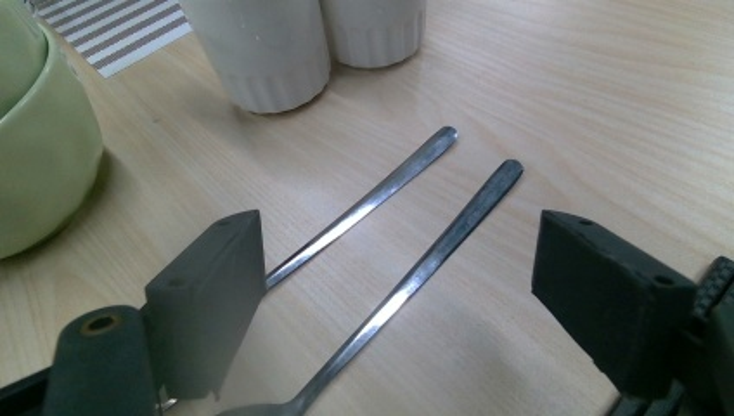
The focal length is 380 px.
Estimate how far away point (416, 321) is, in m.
0.136
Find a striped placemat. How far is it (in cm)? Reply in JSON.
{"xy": [115, 30], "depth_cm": 28.5}
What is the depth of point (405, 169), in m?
0.176
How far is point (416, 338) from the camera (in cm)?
13.2
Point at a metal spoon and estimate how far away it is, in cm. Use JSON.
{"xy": [497, 186], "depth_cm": 16.5}
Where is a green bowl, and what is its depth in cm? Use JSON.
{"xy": [49, 127], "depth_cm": 14.2}
